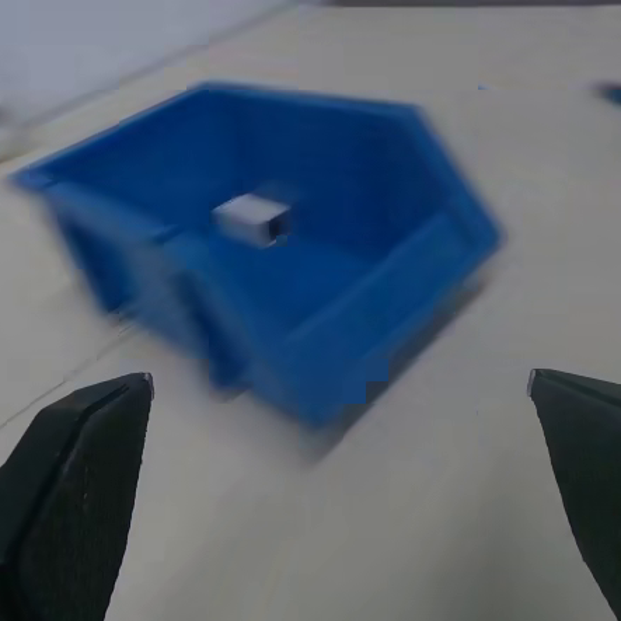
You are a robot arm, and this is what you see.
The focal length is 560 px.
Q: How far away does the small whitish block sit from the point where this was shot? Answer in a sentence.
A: That's 11.8 inches.
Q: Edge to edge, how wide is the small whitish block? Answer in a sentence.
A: I'd estimate 1.1 inches.
